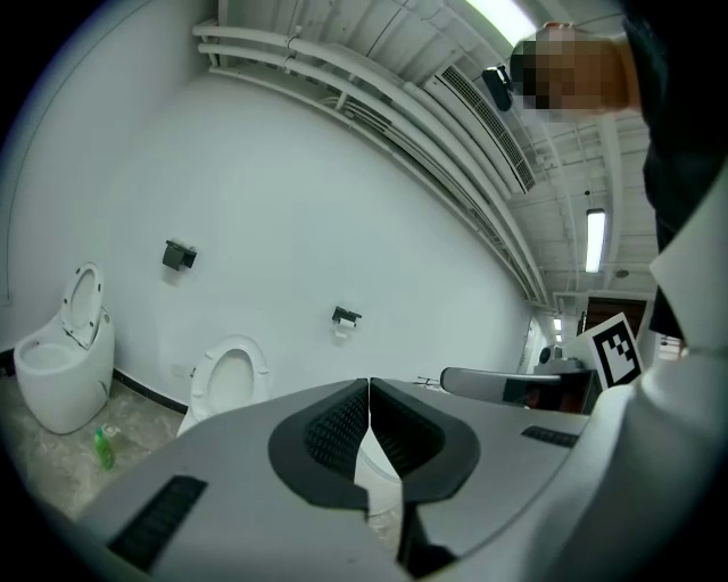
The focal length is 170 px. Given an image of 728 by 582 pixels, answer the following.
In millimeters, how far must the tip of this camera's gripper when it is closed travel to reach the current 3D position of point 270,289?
1048

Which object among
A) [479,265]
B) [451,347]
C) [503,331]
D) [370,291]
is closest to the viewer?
[370,291]

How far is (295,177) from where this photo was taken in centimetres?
98.8

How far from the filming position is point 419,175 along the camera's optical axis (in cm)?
132.8

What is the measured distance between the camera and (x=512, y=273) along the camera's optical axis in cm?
236.3

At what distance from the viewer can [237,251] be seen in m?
0.876

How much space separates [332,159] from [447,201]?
3.743 ft

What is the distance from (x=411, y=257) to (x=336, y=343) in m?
0.916

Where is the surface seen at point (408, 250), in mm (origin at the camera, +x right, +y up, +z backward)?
(364, 353, -1394)

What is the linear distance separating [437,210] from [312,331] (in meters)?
1.572

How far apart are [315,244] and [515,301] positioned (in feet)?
10.891

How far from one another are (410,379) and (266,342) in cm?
123.5

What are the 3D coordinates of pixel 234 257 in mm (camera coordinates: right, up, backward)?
(-781, 211, -872)

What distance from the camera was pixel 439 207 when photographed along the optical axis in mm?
1553

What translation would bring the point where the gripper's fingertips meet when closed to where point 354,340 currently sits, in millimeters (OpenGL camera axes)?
(-89, -295, -1107)

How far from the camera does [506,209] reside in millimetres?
1331

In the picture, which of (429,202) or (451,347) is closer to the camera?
(429,202)

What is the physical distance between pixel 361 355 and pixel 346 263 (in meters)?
0.686

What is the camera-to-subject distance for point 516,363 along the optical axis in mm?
2759

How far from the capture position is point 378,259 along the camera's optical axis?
1.274 meters

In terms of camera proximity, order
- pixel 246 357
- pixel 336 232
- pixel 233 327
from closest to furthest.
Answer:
pixel 246 357, pixel 233 327, pixel 336 232

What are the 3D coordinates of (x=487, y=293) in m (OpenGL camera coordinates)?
(1.590, -0.016, -1.970)

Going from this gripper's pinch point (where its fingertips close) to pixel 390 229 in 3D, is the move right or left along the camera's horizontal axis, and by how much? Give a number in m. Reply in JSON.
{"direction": "right", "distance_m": 0.193}

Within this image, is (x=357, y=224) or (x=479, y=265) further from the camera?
(x=479, y=265)

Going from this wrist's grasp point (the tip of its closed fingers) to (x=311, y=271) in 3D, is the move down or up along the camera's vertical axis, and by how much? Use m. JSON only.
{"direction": "up", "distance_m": 0.193}

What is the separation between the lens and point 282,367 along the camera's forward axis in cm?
101.1

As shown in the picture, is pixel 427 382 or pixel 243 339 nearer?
pixel 243 339
